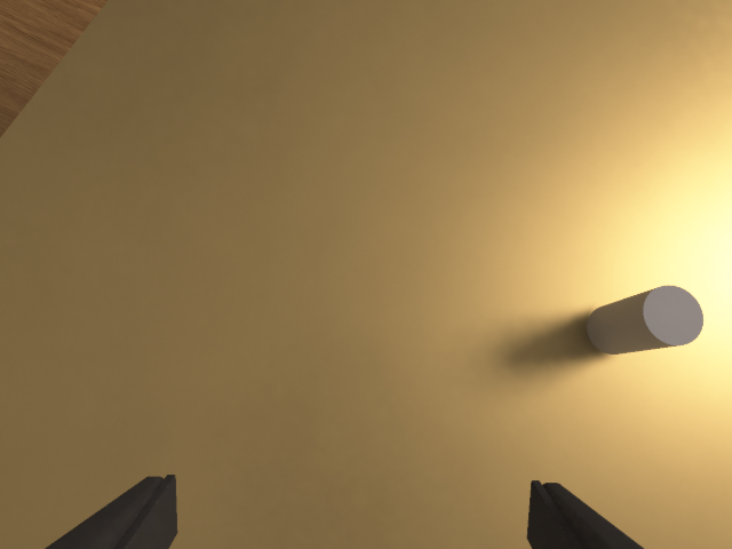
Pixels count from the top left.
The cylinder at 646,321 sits 24 centimeters from the camera.
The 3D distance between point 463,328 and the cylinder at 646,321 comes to 10 centimeters.
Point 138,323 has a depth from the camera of 29 centimeters.
